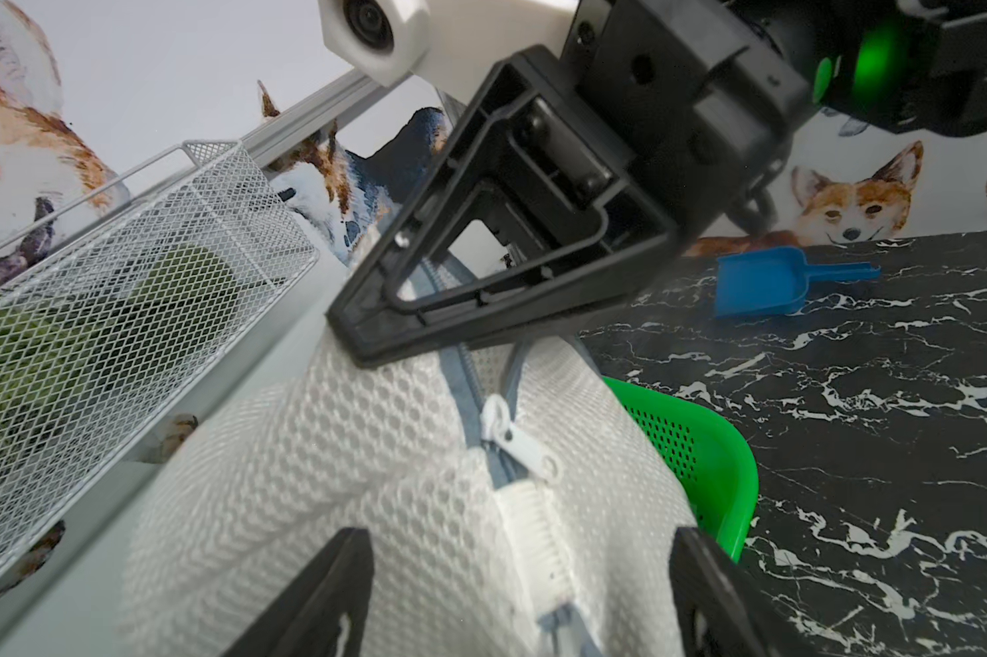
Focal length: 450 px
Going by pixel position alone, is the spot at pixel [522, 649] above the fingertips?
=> no
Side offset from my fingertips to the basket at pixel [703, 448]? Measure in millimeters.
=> right 168 mm
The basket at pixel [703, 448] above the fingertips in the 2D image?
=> yes
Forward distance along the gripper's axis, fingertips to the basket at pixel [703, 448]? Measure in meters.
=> 0.249 m
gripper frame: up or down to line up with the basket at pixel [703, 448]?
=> down
